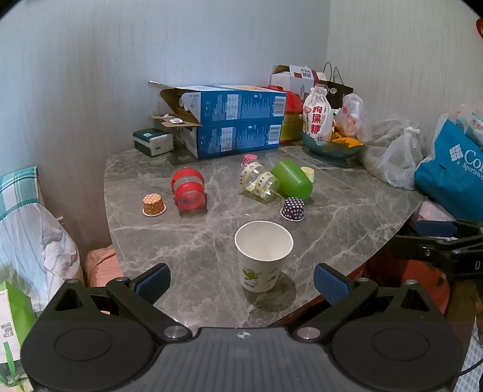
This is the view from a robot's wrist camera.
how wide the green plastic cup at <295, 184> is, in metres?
0.067 m

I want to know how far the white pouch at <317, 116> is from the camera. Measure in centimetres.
65.9 cm

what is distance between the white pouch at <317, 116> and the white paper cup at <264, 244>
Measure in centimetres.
55.4 cm

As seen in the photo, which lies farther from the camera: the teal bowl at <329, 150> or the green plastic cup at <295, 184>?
The teal bowl

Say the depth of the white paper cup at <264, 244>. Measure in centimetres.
30.3 cm

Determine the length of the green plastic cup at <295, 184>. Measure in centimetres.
10.1 cm

